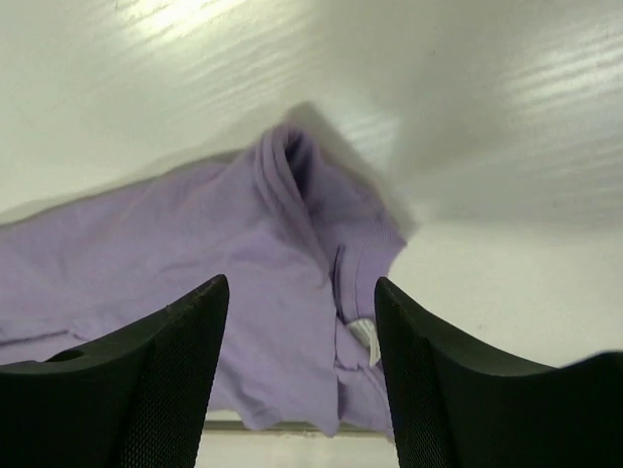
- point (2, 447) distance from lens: 49 mm
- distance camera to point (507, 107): 134 mm
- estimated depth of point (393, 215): 175 mm
